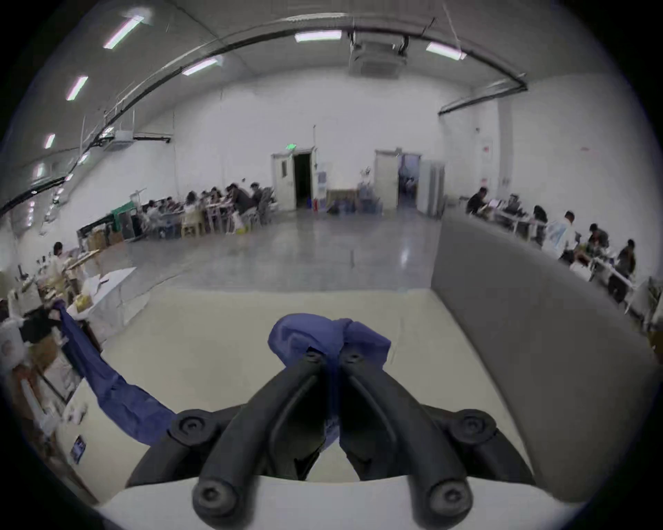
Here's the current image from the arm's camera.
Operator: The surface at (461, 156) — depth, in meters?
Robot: 5.73 metres or so.
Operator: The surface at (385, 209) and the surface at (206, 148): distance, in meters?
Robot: Around 7.24 metres, point to point.
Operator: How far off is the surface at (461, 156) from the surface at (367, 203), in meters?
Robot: Straight line: 4.46 metres.
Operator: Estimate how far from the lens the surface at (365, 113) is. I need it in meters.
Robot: Around 5.30 metres.
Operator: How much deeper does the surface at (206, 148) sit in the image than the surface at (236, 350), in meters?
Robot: About 4.83 metres further away.
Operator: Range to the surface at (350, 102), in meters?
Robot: Its depth is about 5.14 metres.
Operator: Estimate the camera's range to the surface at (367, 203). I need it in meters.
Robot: Roughly 5.98 metres from the viewpoint.
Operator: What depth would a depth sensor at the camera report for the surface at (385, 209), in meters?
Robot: About 6.78 metres from the camera.
